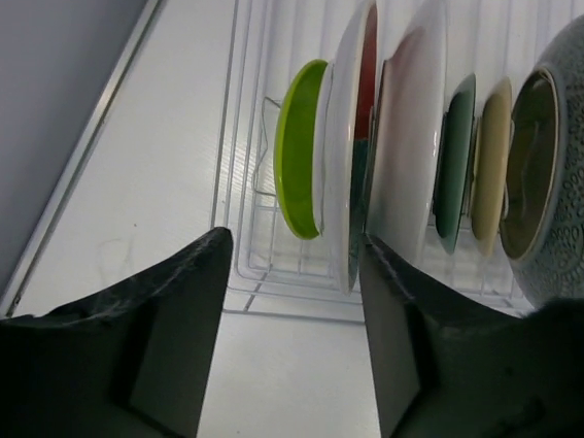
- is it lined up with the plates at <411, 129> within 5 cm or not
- No
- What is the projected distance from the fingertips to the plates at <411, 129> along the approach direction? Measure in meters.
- Roughly 0.081 m.
